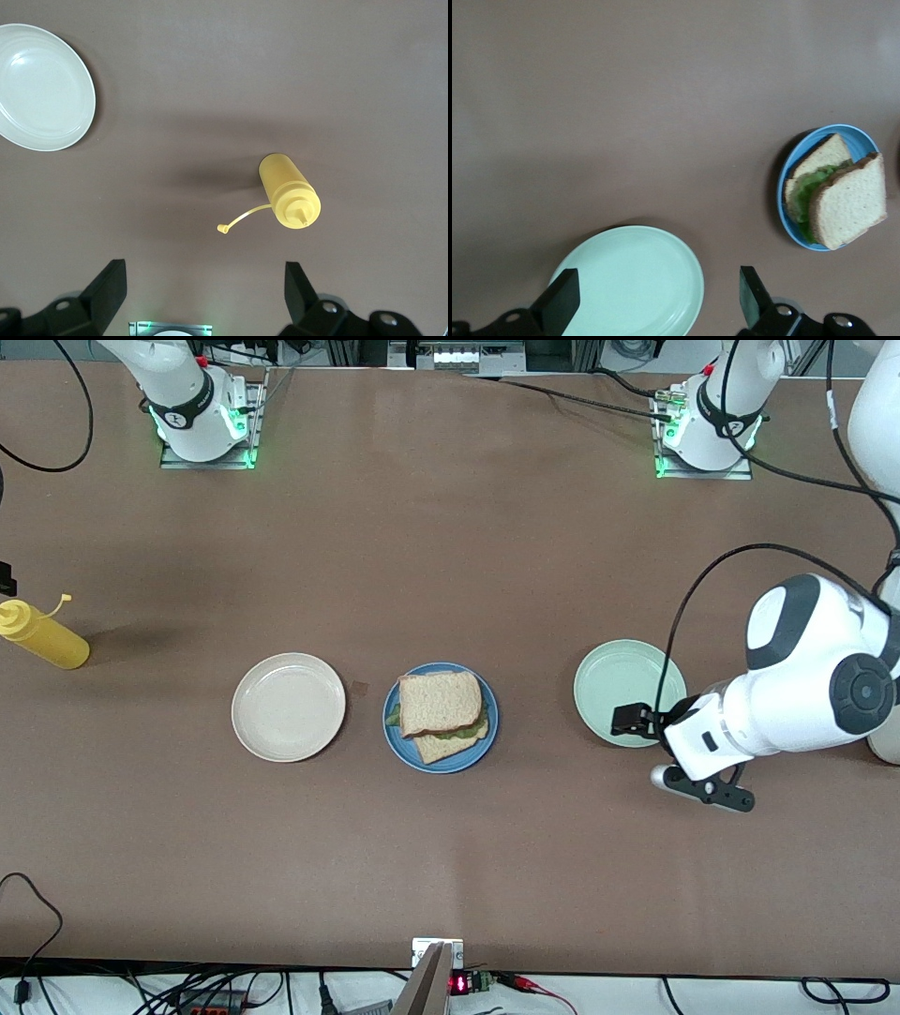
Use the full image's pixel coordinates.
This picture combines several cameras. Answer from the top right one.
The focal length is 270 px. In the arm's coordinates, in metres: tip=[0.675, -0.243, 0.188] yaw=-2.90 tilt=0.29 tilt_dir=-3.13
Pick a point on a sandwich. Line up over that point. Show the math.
Sandwich: pixel (843, 202)
Going straight down, the gripper lands at: (627, 197)
Offset right in the picture: about 0.305 m
Offset up in the picture: about -0.023 m
Picture right, in the arm's axes = (cos(yaw), sin(yaw)) = (cos(-2.90), sin(-2.90)) = (-0.971, -0.239)
Picture up, in the arm's axes = (-sin(yaw), cos(yaw)) = (0.239, -0.971)
Move = offset right * picture right + offset up * picture up = 0.305 * (-0.971, -0.239) + (-0.023) * (0.239, -0.971) = (-0.302, -0.051) m
Goal = tip + move = (0.675, -0.243) + (-0.302, -0.051) = (0.373, -0.294) m
Distance to move = sqrt((-0.302)^2 + (-0.051)^2) = 0.306 m
Already lined up (within 0.02 m)? 0.306 >= 0.02, so no
